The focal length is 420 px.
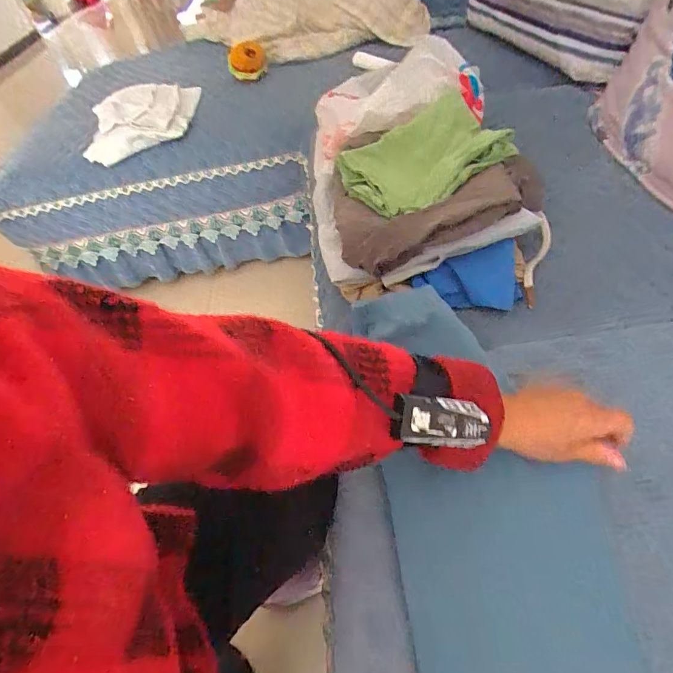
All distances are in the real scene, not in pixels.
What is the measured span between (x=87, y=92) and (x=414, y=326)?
1.490 meters

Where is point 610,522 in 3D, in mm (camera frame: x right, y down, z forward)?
(240, 162, 366)

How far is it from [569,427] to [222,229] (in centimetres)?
100.3

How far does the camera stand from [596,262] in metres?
0.599

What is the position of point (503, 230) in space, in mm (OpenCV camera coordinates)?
(209, -133, 515)

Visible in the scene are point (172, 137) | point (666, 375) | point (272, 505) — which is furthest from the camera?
point (172, 137)

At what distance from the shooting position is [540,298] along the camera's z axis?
21.22 inches

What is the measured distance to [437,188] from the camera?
57.3cm

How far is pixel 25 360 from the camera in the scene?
0.559ft

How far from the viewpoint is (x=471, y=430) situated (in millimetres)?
301

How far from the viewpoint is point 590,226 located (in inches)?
25.97

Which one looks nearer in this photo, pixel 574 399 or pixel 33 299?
pixel 33 299

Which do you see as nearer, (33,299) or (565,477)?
(33,299)

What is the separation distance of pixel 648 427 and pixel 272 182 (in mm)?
922

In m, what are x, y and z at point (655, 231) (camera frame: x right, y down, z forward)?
(0.494, -0.163, 0.632)

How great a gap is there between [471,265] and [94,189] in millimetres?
904

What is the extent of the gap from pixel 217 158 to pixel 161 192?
16.7 cm

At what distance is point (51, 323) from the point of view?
0.620 feet

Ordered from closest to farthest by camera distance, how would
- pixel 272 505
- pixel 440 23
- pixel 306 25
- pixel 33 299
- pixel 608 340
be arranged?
1. pixel 33 299
2. pixel 608 340
3. pixel 272 505
4. pixel 306 25
5. pixel 440 23

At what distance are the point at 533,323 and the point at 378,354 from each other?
0.933 feet

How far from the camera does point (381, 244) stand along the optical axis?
0.516m

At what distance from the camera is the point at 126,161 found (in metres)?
0.967

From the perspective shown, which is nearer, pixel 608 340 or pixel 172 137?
pixel 608 340
